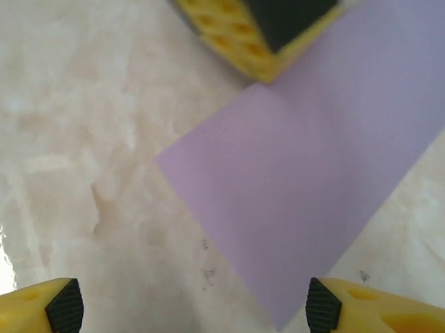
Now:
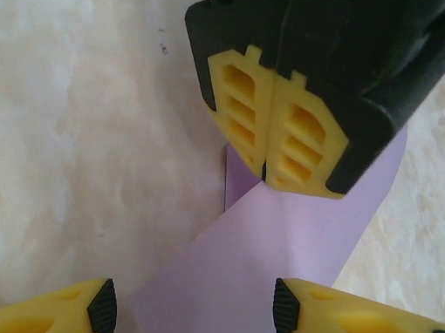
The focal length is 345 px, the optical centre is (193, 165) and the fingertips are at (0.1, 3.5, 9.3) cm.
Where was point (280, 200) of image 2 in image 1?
[283, 95]
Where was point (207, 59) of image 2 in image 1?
out of view
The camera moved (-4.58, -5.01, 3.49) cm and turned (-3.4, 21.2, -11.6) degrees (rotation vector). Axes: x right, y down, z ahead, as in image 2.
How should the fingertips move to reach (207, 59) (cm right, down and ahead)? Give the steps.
In image 1: out of view, so can't triangulate
Depth ≈ 8.6 cm
Right of the camera = (x - centre x) · depth / focal length = (207 - 193) · 8.6 / 345 = 0.3 cm
Down from the camera = (y - centre y) · depth / focal length = (59 - 165) · 8.6 / 345 = -2.6 cm
From the fingertips = (right, down, depth) - fingertips = (0.3, -2.6, 8.6) - (0.1, 3.5, 9.3) = (0.2, -6.1, -0.7) cm
Between the fingers? no
